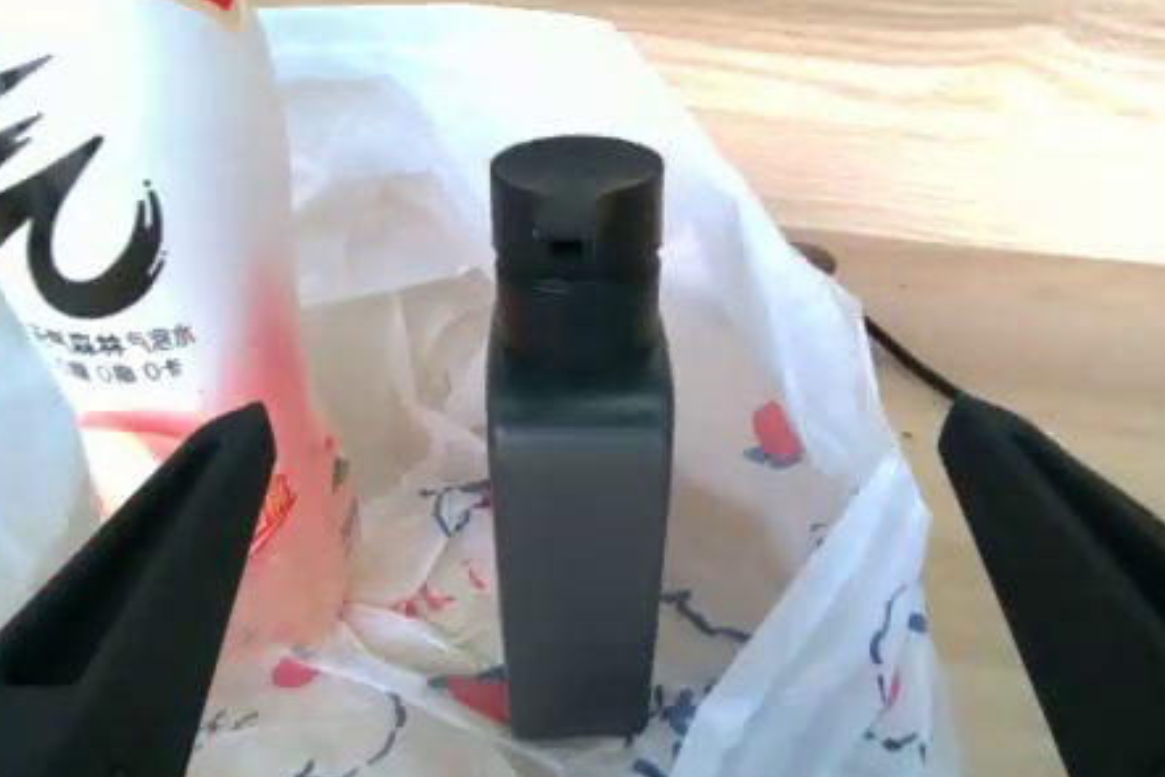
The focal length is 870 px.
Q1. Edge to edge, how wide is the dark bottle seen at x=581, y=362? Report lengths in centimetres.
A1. Approx. 3.1 centimetres

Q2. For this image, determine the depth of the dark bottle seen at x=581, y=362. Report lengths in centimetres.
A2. Approx. 14.6 centimetres

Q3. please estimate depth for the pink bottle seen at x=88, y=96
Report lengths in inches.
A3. Approx. 5.0 inches

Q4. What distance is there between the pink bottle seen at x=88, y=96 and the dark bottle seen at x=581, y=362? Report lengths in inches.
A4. Approx. 3.3 inches

